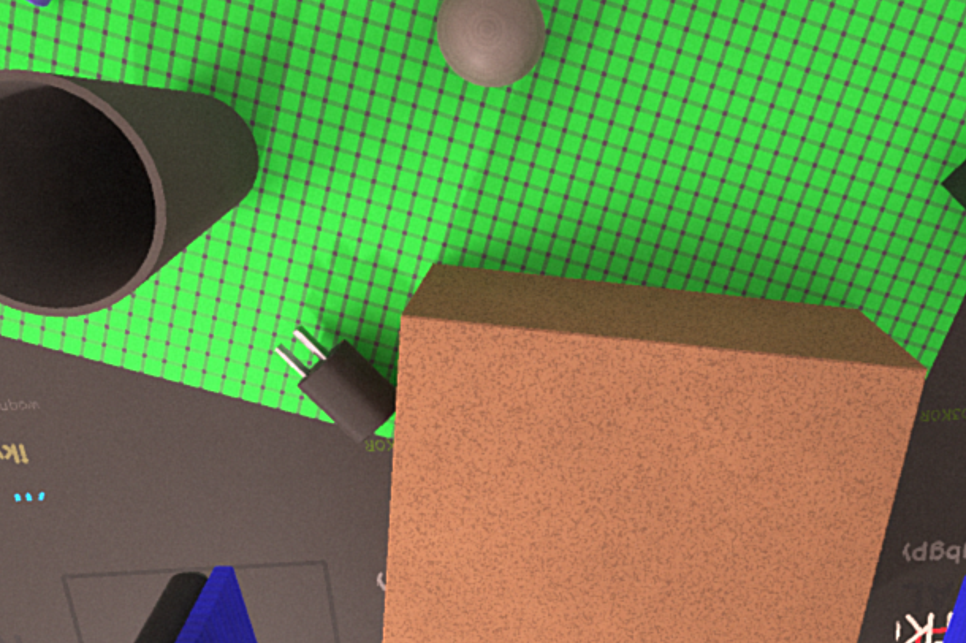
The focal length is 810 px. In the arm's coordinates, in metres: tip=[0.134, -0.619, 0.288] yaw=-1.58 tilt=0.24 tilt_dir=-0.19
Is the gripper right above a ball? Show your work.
Ball: at (490, 30)
Going straight down, the gripper lands at: (571, 210)
Gap right in the picture ~ -0.030 m
Gap up in the picture ~ 0.076 m
Picture right, in the arm's axes = (cos(yaw), sin(yaw)) = (cos(-1.58), sin(-1.58)) = (-0.009, -1.000)
Picture up, in the arm's axes = (-sin(yaw), cos(yaw)) = (1.000, -0.009)
Move = gap right * picture right + gap up * picture up = -0.030 * (-0.009, -1.000) + 0.076 * (1.000, -0.009) = (0.076, 0.029) m
Target = tip + move = (0.134, -0.619) + (0.076, 0.029) = (0.210, -0.590) m
Length of the move = sqrt(0.076**2 + 0.029**2) = 0.081 m
Lined up (within 0.02 m)? 0.081 >= 0.02, so no
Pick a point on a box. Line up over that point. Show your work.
Box: at (635, 482)
Going straight down, the gripper lands at: (571, 210)
Gap right in the picture ~ 0.024 m
Gap up in the picture ~ -0.094 m
Picture right, in the arm's axes = (cos(yaw), sin(yaw)) = (cos(-1.58), sin(-1.58)) = (-0.009, -1.000)
Picture up, in the arm's axes = (-sin(yaw), cos(yaw)) = (1.000, -0.009)
Move = gap right * picture right + gap up * picture up = 0.024 * (-0.009, -1.000) + (-0.094) * (1.000, -0.009) = (-0.094, -0.023) m
Target = tip + move = (0.134, -0.619) + (-0.094, -0.023) = (0.040, -0.642) m
Length of the move = sqrt((-0.094)**2 + (-0.023)**2) = 0.097 m
Lined up before moving (within 0.02 m)? 0.097 >= 0.02, so no
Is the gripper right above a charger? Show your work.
Charger: at (344, 385)
Going straight down, the gripper lands at: (571, 210)
Gap right in the picture ~ -0.100 m
Gap up in the picture ~ -0.072 m
Picture right, in the arm's axes = (cos(yaw), sin(yaw)) = (cos(-1.58), sin(-1.58)) = (-0.009, -1.000)
Picture up, in the arm's axes = (-sin(yaw), cos(yaw)) = (1.000, -0.009)
Move = gap right * picture right + gap up * picture up = -0.100 * (-0.009, -1.000) + (-0.072) * (1.000, -0.009) = (-0.071, 0.101) m
Target = tip + move = (0.134, -0.619) + (-0.071, 0.101) = (0.063, -0.518) m
Length of the move = sqrt((-0.071)**2 + 0.101**2) = 0.123 m
Lined up (within 0.02 m)? 0.123 >= 0.02, so no
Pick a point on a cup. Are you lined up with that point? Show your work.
Cup: at (72, 184)
Going straight down, the gripper lands at: (571, 210)
Gap right in the picture ~ -0.190 m
Gap up in the picture ~ 0.020 m
Picture right, in the arm's axes = (cos(yaw), sin(yaw)) = (cos(-1.58), sin(-1.58)) = (-0.009, -1.000)
Picture up, in the arm's axes = (-sin(yaw), cos(yaw)) = (1.000, -0.009)
Move = gap right * picture right + gap up * picture up = -0.190 * (-0.009, -1.000) + 0.020 * (1.000, -0.009) = (0.022, 0.190) m
Target = tip + move = (0.134, -0.619) + (0.022, 0.190) = (0.156, -0.429) m
Length of the move = sqrt(0.022**2 + 0.190**2) = 0.191 m
Lined up (within 0.02 m)? 0.191 >= 0.02, so no
